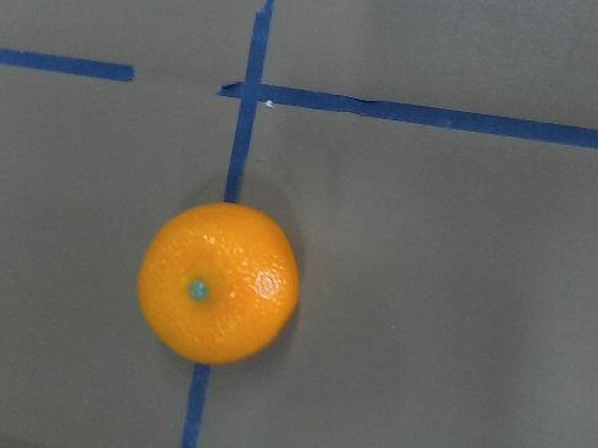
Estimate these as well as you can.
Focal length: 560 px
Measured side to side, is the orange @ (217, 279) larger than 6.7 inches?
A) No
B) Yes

A

